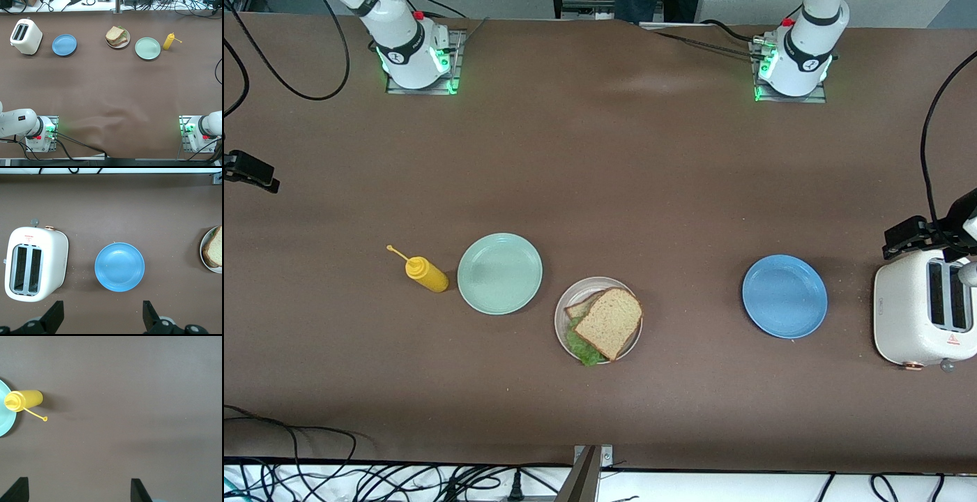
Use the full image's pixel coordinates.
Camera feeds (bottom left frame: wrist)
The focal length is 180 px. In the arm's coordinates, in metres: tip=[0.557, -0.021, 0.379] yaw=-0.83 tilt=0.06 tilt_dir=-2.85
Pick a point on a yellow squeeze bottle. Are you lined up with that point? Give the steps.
Yellow squeeze bottle: at (26, 398)
Going straight down, the gripper lands at: (90, 417)
Gap right in the picture ≈ -0.147 m
Gap up in the picture ≈ 0.066 m
Picture right, in the arm's axes = (cos(yaw), sin(yaw)) = (cos(-0.83), sin(-0.83)) = (0.675, -0.738)
Picture up, in the arm's axes = (-sin(yaw), cos(yaw)) = (0.738, 0.675)
Move = gap right * picture right + gap up * picture up = -0.147 * (0.675, -0.738) + 0.066 * (0.738, 0.675) = (-0.051, 0.153) m
New position = tip + move = (0.557, -0.021) + (-0.051, 0.153) = (0.506, 0.132) m
Length of the move = sqrt((-0.051)^2 + 0.153^2) = 0.161 m
Lined up (within 0.02 m)? 0.161 >= 0.02, so no
